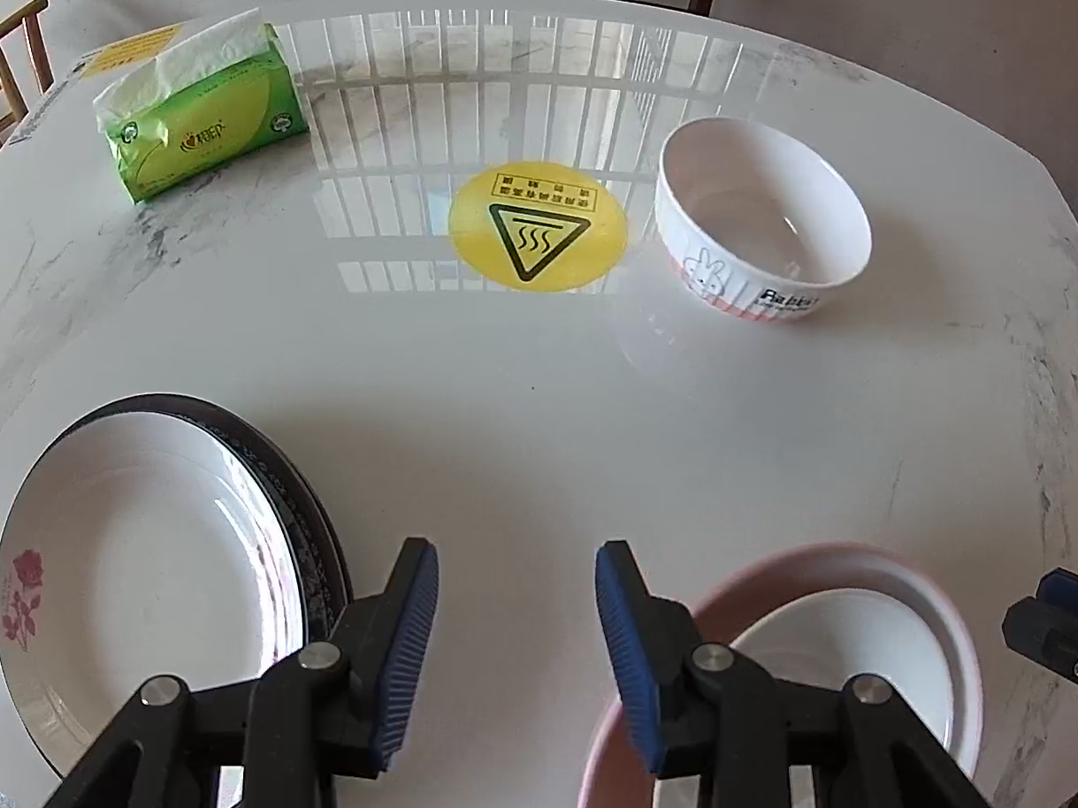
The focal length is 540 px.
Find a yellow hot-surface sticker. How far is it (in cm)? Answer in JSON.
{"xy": [540, 226], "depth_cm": 28.8}
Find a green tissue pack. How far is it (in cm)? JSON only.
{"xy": [211, 98], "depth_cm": 25.9}
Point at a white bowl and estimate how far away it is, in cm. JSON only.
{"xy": [761, 226], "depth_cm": 27.9}
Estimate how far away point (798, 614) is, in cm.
13.4
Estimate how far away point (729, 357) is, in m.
0.260
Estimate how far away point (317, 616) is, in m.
0.174
